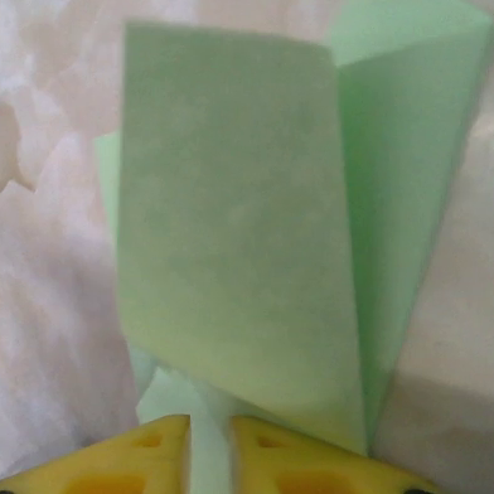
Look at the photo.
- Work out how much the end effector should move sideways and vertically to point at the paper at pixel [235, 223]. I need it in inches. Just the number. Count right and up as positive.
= +0.1, +1.7
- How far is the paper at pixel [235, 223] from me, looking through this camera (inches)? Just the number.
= 2.9
